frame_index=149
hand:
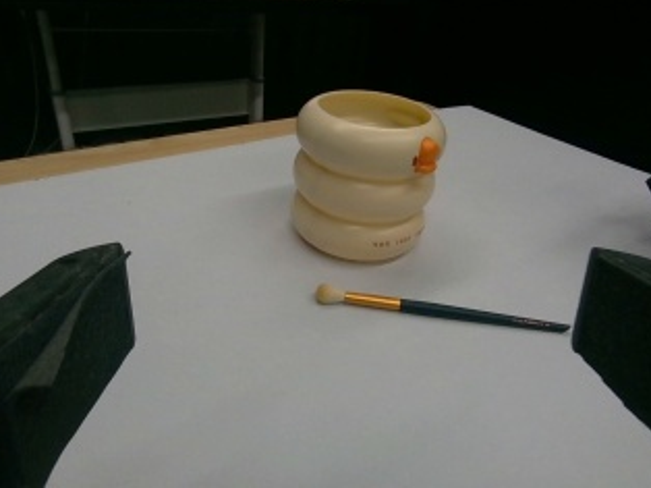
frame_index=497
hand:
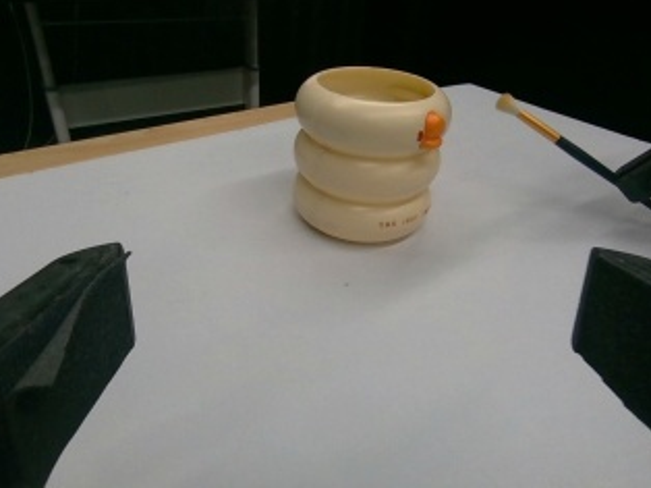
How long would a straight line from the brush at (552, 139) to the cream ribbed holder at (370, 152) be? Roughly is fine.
Around 6 inches.
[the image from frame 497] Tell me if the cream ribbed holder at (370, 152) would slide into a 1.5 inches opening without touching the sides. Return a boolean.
False
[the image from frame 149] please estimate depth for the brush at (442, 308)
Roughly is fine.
Around 11 inches.
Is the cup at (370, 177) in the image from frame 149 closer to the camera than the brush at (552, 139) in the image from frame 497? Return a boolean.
True
